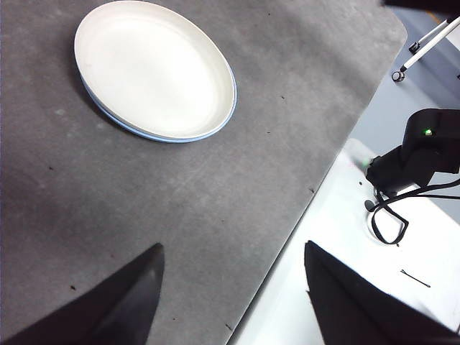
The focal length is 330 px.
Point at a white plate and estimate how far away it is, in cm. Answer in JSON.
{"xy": [152, 70], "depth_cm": 43.4}
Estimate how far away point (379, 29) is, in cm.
75.4
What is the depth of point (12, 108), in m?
0.343
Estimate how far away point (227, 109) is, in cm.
44.0
